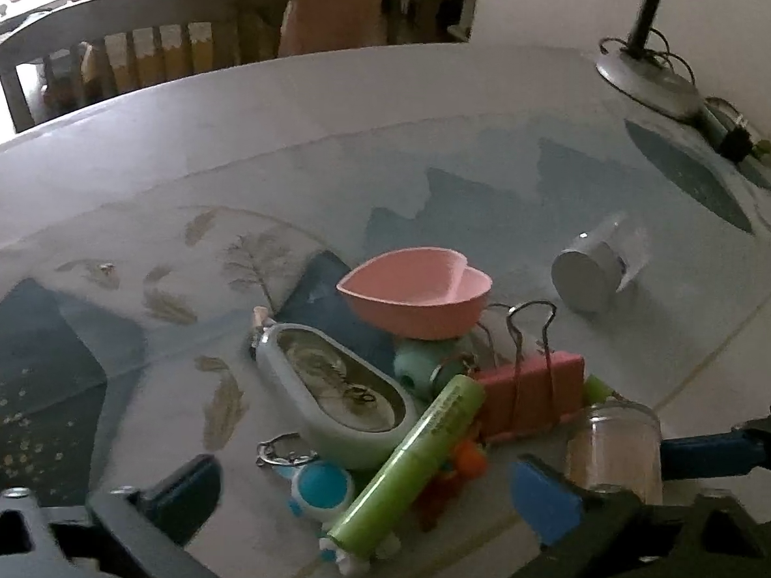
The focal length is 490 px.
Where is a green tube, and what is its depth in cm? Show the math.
Pixel: (410, 464)
Edges: (393, 453), (428, 481)
Size in the image = √((428 - 393)² + (481 - 453)²) = 45 px
Physical size ≈ 1.7 cm
Depth = focal length × physical size / size in the image = 490 × 1.7 / 45 = 18.5 cm
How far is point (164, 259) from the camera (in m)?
0.265
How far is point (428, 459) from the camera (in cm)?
17.3
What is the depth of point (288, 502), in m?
0.182
